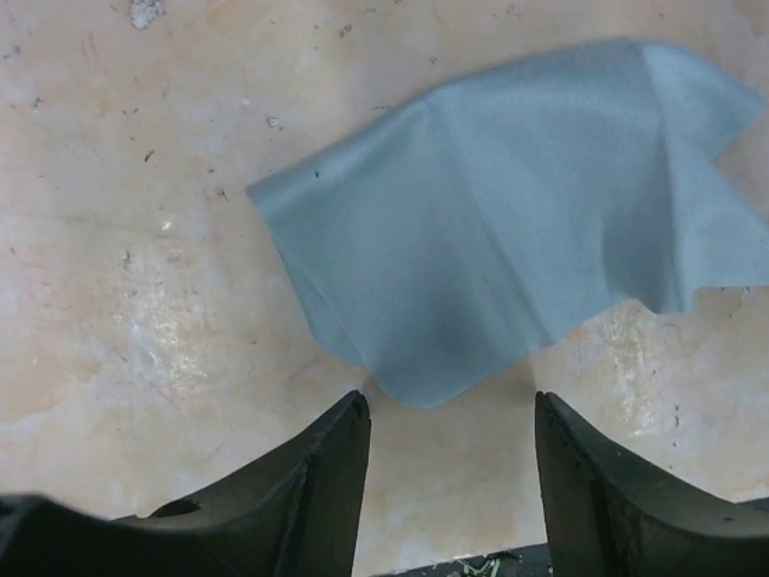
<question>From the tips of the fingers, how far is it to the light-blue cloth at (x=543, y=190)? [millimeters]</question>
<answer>61</answer>
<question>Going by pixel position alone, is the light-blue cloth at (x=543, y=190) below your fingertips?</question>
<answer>no</answer>
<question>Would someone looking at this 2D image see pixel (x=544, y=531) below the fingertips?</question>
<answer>yes</answer>
